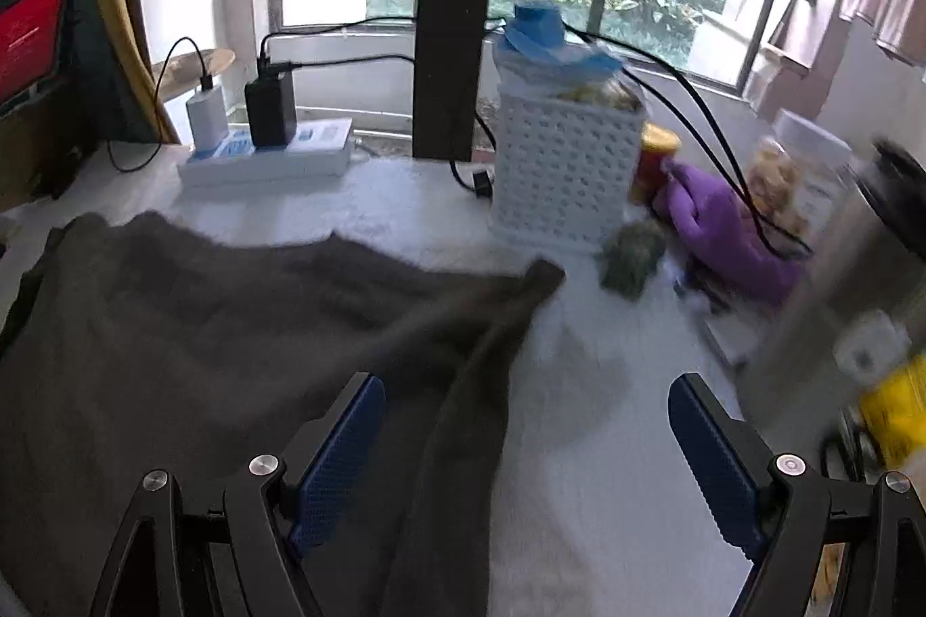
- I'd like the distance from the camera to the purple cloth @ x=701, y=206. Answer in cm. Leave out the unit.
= 28.3
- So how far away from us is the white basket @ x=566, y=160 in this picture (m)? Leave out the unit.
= 0.264
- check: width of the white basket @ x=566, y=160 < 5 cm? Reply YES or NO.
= NO
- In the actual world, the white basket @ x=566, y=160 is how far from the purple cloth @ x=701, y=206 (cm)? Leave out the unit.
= 10.6
